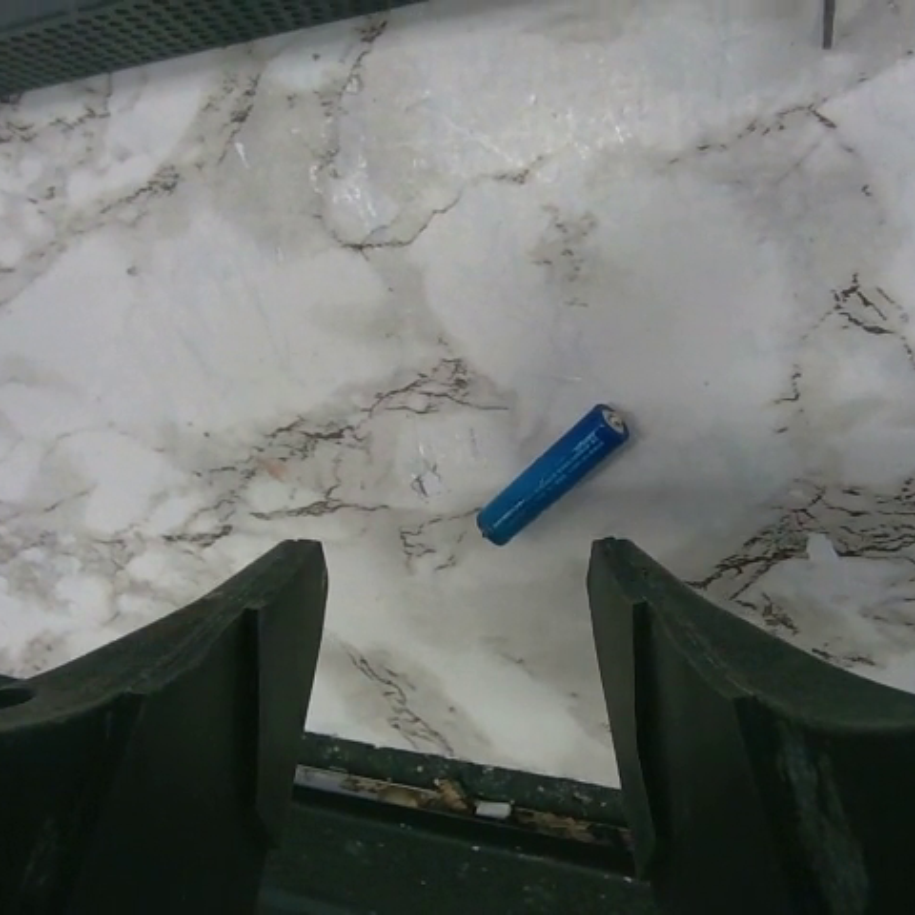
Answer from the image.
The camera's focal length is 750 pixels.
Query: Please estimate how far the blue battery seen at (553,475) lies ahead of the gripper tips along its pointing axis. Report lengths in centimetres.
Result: 2.5 cm
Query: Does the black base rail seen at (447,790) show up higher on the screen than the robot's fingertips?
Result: no
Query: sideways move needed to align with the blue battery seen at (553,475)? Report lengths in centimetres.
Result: 2.1 cm to the right
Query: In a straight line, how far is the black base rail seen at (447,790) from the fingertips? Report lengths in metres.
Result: 0.121 m
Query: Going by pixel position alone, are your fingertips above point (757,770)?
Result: yes
